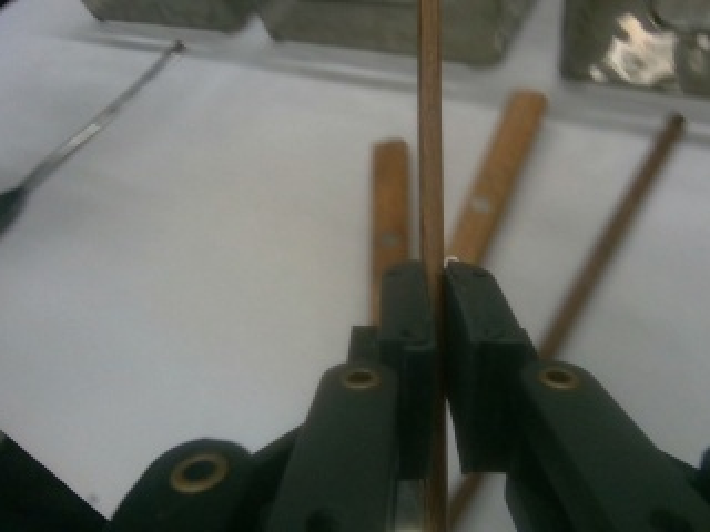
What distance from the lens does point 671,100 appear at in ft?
0.63

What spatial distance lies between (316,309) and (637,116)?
0.513 feet

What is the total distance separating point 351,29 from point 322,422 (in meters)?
0.24

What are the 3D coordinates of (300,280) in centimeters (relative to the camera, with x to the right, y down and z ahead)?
(-2.2, 0.6, 19.8)

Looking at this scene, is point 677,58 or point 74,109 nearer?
point 677,58

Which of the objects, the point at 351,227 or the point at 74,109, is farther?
the point at 74,109

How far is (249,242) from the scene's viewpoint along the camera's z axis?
21.6 centimetres

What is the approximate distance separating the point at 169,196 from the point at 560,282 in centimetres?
18.9

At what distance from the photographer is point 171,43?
1.083ft

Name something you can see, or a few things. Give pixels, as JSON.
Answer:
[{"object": "thin stick", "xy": [431, 145]}]

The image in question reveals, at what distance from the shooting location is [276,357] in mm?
182

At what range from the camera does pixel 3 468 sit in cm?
19.4

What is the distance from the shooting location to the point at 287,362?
0.590 ft

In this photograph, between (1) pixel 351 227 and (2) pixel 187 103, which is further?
(2) pixel 187 103

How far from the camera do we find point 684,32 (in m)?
0.17

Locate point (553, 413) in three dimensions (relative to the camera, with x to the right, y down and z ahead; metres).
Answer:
(0.026, 0.019, 0.061)

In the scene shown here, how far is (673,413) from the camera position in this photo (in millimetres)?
135

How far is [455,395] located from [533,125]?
14.5cm
